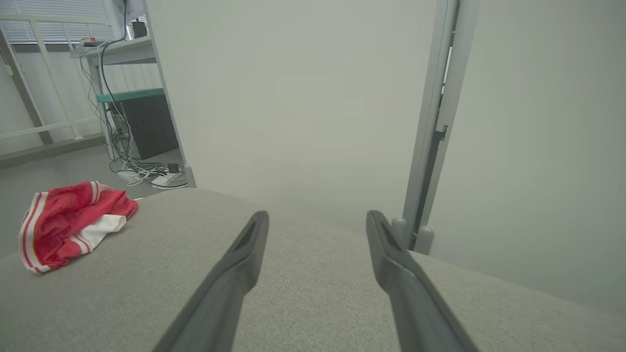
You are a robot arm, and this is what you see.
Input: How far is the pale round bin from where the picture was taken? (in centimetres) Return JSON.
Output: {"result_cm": null}
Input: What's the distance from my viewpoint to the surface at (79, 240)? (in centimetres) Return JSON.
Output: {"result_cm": 36.9}
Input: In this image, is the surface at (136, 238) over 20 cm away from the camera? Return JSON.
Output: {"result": true}
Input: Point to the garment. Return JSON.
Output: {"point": [68, 224]}
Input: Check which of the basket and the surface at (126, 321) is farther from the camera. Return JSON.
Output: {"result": null}
